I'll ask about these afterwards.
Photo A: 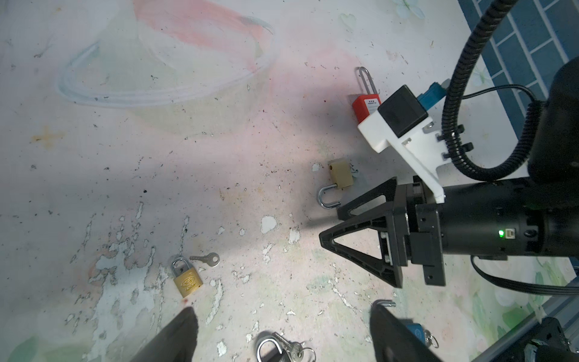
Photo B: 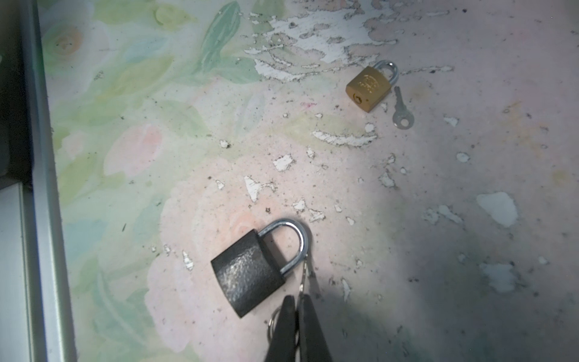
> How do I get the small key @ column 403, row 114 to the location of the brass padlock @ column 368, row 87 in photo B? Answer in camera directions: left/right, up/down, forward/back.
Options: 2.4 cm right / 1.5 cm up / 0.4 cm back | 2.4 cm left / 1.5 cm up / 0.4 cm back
2.4 cm left / 1.5 cm up / 0.4 cm back
